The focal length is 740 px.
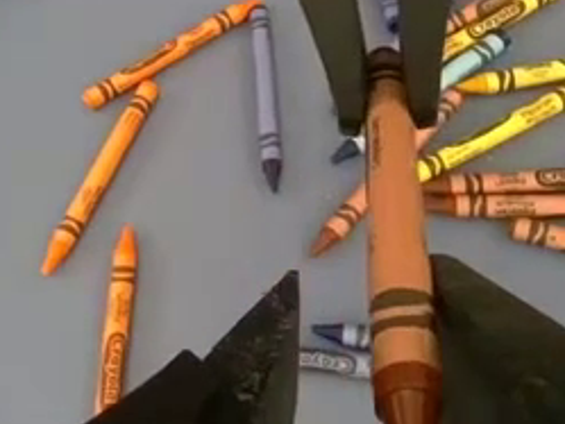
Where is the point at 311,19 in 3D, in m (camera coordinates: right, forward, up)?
(0.005, 0.130, 0.035)

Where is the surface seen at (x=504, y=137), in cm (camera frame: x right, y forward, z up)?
(8.7, 28.7, 3.0)

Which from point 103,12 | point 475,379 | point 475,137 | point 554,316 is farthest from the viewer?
point 103,12

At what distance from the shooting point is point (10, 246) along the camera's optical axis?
0.299 metres

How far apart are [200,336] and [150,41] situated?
0.463ft

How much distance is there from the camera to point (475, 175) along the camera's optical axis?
281 mm

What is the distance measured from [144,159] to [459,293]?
0.233m

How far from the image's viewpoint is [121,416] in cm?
6.2

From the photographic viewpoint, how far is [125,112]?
310 millimetres

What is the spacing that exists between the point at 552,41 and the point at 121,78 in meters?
0.185

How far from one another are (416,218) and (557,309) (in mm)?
178

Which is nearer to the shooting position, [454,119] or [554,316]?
[554,316]

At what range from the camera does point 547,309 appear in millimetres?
262

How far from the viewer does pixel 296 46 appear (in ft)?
1.060

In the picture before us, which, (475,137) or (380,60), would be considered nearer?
(380,60)

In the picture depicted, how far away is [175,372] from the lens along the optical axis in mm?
69

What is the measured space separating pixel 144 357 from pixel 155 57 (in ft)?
0.429

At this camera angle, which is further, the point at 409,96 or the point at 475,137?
the point at 475,137

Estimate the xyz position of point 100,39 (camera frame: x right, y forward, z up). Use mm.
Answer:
(-85, 338, 81)

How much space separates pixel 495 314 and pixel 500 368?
10 millimetres

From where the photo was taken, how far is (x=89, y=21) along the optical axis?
1.129 feet

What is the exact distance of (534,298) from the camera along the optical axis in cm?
26.4

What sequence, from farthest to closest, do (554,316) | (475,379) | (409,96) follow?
(554,316) > (409,96) > (475,379)
